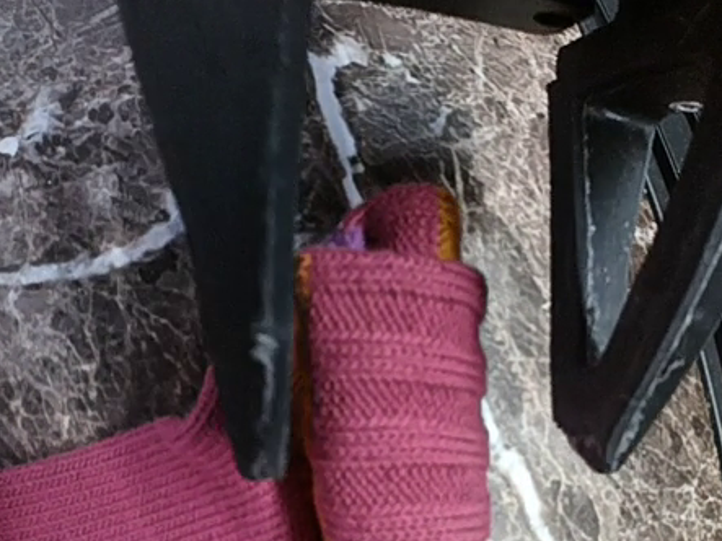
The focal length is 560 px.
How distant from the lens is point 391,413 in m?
0.071

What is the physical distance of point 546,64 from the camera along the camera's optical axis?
0.165 meters

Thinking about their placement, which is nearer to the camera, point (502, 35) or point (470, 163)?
point (470, 163)

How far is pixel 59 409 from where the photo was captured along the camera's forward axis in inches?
3.64

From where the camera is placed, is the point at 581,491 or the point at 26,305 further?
the point at 581,491

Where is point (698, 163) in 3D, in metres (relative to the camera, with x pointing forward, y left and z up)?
(0.058, -0.040, 0.013)

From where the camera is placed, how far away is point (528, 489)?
114 millimetres

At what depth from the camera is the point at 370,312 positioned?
73 millimetres

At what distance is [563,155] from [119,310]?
0.288 ft

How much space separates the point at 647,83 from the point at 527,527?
0.093 m

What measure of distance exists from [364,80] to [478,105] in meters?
0.033

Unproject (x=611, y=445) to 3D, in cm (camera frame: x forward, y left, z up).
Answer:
(6.9, -3.5, -2.4)

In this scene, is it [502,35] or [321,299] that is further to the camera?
[502,35]

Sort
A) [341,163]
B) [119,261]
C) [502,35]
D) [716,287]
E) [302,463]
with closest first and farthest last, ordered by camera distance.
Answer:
[716,287], [302,463], [119,261], [341,163], [502,35]

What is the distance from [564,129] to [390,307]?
0.048 meters

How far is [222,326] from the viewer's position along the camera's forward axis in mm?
56

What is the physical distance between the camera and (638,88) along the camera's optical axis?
7.6 centimetres

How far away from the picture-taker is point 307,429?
75mm

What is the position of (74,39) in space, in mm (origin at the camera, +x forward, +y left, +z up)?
(120, 72, 57)

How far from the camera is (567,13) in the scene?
3.40 inches

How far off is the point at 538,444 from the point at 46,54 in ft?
0.490

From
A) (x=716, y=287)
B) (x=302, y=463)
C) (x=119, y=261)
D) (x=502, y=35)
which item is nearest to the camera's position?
(x=716, y=287)

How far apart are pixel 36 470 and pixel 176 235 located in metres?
0.054
